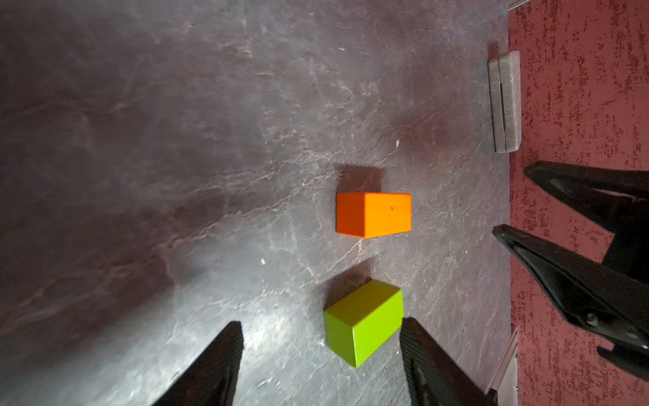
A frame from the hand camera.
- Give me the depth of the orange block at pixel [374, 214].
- Approx. 16.0 cm
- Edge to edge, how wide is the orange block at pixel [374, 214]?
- Approx. 3.0 cm
